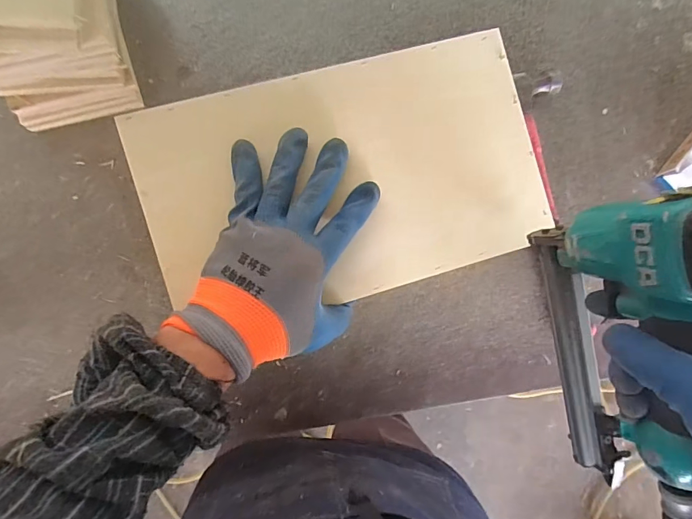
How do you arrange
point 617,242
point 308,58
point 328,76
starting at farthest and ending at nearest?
point 308,58 → point 328,76 → point 617,242

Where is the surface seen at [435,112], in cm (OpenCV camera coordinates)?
(8.2, -13.5, 39.0)

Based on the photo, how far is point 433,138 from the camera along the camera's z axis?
391 mm

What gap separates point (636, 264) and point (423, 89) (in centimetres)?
23.1

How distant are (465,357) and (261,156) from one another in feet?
1.123

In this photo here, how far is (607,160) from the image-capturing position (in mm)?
546

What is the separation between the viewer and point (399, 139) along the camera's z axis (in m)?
0.388

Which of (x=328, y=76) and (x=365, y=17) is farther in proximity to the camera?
(x=365, y=17)

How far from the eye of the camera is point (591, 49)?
55.1 cm

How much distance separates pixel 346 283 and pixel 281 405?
207mm

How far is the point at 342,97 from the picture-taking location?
0.376m

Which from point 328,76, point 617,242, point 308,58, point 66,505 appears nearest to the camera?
point 66,505

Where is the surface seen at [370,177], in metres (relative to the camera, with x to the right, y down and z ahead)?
(0.022, -0.074, 0.382)

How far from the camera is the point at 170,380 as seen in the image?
10.72 inches

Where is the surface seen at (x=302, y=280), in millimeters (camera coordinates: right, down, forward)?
(-33, 16, 319)

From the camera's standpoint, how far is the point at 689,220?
0.228 meters

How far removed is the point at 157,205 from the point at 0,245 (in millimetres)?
239

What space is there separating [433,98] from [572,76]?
0.898ft

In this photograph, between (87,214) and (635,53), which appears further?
(635,53)

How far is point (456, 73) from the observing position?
1.280 ft

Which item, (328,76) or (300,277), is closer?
(300,277)

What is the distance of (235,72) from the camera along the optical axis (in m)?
0.491

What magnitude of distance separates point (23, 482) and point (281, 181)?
25.0 cm
